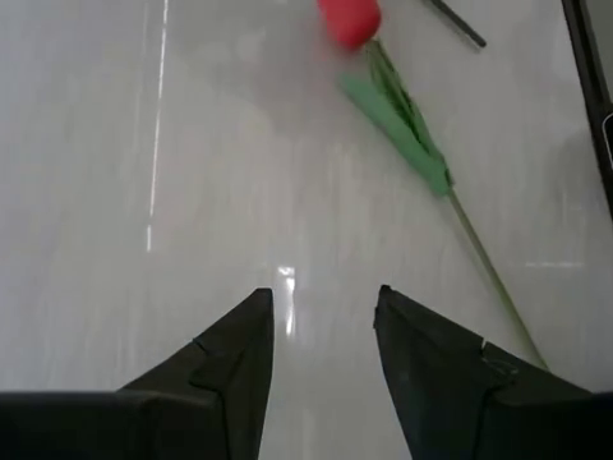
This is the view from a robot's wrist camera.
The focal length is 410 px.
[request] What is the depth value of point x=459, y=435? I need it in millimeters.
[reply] 66 millimeters
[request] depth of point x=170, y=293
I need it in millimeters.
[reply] 225 millimeters
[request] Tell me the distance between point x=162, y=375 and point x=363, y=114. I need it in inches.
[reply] 9.5 inches
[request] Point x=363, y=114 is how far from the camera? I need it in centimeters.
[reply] 27.4 centimeters
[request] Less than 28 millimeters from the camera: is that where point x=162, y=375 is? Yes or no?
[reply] No
